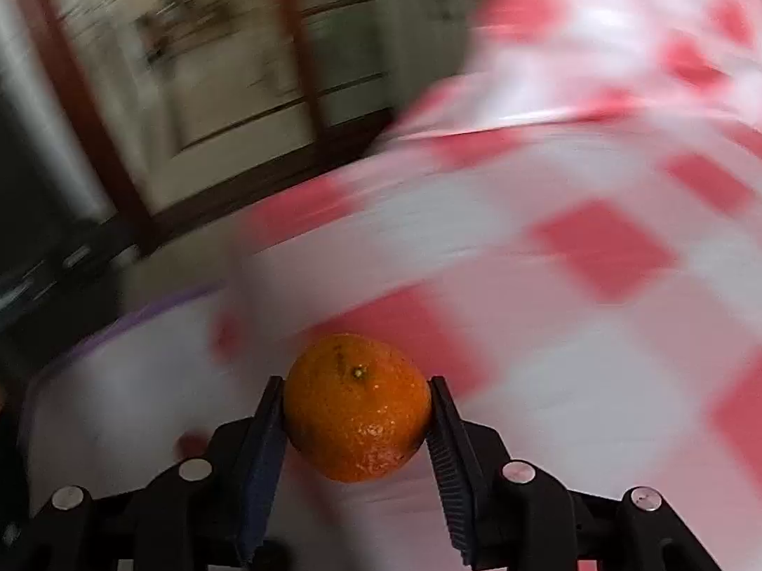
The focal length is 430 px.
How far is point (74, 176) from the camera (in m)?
1.138
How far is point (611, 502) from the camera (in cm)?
7.0
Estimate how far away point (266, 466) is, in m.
0.087
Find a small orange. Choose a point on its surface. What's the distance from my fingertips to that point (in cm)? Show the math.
Where the fingertips would meet: at (359, 403), depth: about 12.9 cm
Small orange: at (354, 399), depth: about 9.8 cm
Forward = object depth - fingertip depth = 9.8 - 12.9 = -3.1 cm
Right of the fingertips: about -0.1 cm
Down from the fingertips: about -1.0 cm
Distance = sqrt(forward^2 + right^2 + down^2) = sqrt((-3.1)^2 + (-0.1)^2 + (-1.0)^2) = 3.3 cm
